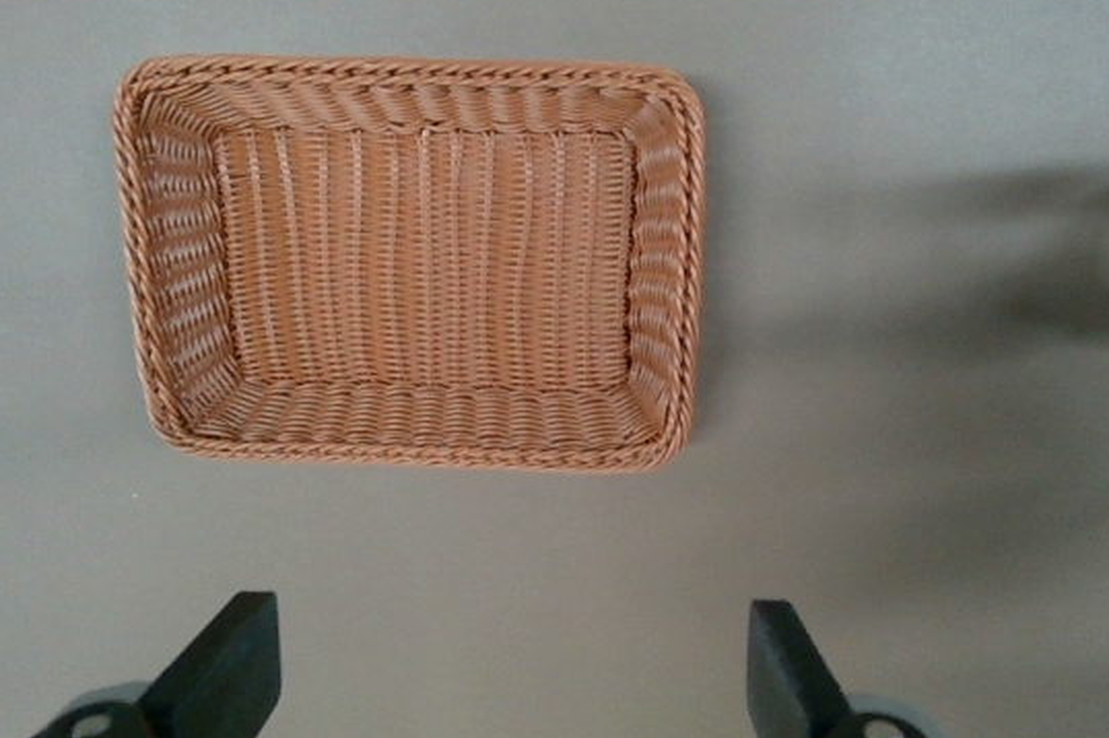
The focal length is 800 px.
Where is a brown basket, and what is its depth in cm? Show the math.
Location: (400, 260)
Edges: (129, 256), (700, 269)
Span in the image = sqrt((700 - 129)**2 + (269 - 256)**2) = 571 px
Actual span ~ 34.5 cm
Distance from the camera = focal length * actual span / span in the image = 800 * 34.5 / 571 = 48.3 cm
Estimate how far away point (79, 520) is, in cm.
58.8
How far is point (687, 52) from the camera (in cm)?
50.8
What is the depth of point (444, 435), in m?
0.52
